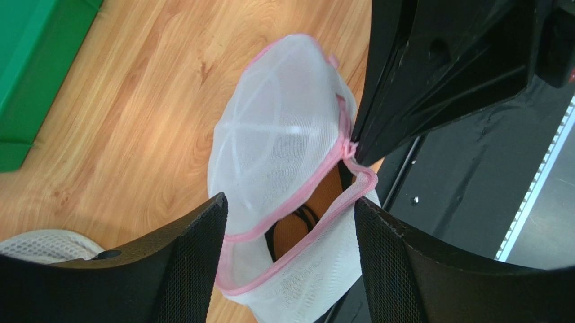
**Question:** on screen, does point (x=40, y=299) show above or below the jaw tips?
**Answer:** Point (x=40, y=299) appears below the jaw tips in the camera image.

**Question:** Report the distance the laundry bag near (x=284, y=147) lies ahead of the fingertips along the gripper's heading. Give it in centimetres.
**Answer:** 3.6 centimetres or so.

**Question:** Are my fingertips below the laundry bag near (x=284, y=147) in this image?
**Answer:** Yes.

